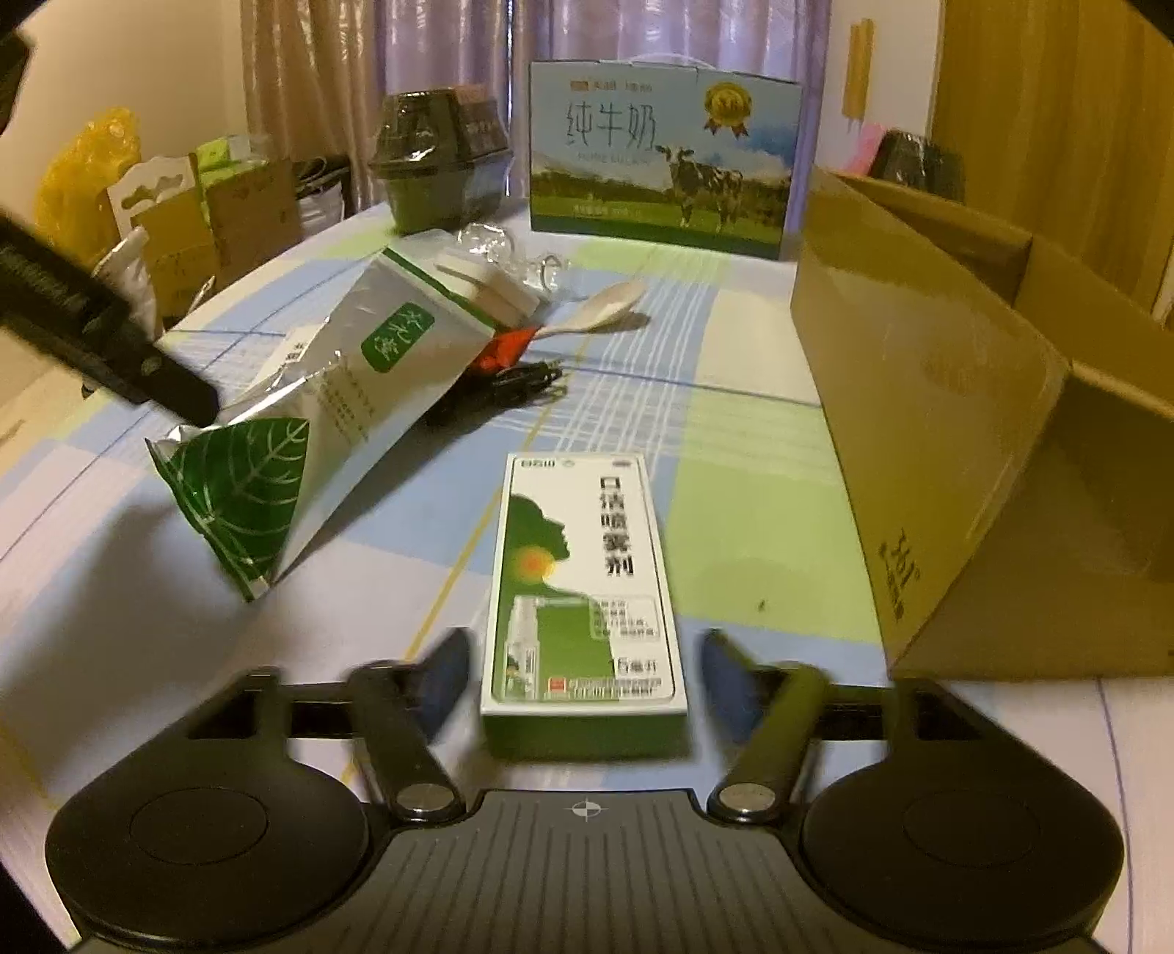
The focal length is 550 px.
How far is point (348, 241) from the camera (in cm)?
54.0
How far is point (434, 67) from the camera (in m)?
1.073
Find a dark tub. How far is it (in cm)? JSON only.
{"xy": [434, 161], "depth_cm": 46.5}
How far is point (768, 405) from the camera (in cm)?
30.5
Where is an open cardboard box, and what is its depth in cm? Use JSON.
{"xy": [954, 439], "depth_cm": 14.3}
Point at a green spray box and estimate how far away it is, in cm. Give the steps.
Position in the image: (582, 587)
Opposite edges: (490, 609), (672, 606)
Apparent size = sqrt((672 - 490)^2 + (609 - 606)^2) = 182 px
True size ≈ 5.3 cm
Depth = focal length * true size / apparent size = 550 * 5.3 / 182 = 16.0 cm
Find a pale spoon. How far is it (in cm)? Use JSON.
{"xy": [608, 304], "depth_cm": 37.1}
